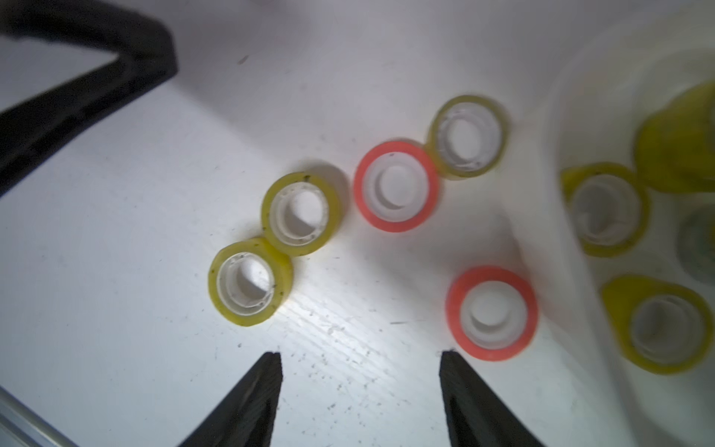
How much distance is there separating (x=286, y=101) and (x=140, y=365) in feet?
0.66

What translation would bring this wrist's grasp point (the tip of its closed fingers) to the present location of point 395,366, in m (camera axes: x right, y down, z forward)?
(0.024, 0.039, 0.071)

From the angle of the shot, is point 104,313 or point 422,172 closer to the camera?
point 422,172

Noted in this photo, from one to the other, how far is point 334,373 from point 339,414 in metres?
0.03

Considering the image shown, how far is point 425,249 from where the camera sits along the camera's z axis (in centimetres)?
16.1

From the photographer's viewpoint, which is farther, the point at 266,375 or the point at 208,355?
the point at 208,355

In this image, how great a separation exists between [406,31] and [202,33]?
13.2 centimetres

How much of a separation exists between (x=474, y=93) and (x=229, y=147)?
160 millimetres

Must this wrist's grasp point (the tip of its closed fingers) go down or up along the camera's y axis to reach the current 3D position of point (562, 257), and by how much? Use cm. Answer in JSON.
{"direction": "up", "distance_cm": 3.8}

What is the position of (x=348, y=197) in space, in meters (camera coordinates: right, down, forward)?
(-0.006, -0.014, 0.162)

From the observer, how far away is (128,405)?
18.0cm

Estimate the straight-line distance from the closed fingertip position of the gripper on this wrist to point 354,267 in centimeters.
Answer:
7.3

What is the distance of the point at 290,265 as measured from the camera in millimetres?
163

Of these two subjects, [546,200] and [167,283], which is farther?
[167,283]

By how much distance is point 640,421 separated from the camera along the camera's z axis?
0.306ft

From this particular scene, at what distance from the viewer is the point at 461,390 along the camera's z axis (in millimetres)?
77

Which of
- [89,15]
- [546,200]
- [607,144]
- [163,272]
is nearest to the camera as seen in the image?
[89,15]

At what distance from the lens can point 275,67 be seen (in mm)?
162

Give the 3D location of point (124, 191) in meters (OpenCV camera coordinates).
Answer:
(-0.161, -0.019, 0.172)

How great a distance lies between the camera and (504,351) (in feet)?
0.51

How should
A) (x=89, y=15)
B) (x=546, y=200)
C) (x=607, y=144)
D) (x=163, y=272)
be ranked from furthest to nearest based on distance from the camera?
(x=163, y=272) > (x=607, y=144) > (x=546, y=200) > (x=89, y=15)

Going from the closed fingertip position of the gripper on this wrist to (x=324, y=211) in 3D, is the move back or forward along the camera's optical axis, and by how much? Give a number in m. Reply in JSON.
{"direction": "forward", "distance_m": 0.052}

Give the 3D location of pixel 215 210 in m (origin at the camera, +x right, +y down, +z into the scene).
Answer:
(-0.096, -0.006, 0.169)

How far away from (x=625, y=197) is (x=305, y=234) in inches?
7.21

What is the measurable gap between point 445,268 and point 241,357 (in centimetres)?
14.9

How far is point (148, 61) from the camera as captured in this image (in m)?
0.08

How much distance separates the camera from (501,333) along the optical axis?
0.16 meters
